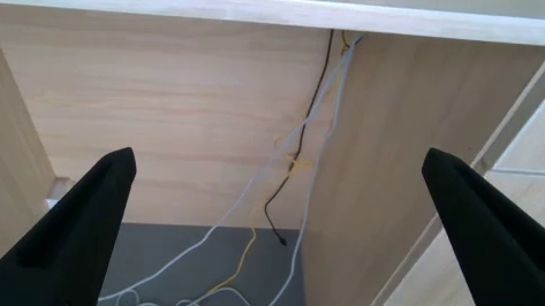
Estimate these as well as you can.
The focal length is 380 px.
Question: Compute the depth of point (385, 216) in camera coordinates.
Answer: 605 mm

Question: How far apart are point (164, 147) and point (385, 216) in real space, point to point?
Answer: 616 mm

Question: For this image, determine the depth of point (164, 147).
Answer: 994 mm

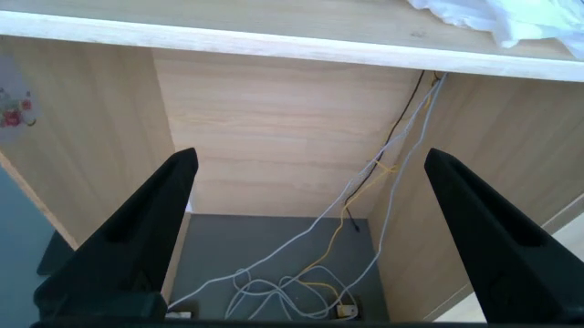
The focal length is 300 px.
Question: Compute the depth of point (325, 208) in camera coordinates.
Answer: 1218 mm

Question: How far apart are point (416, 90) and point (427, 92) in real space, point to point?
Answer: 29 mm

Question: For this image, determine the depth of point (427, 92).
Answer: 805 mm

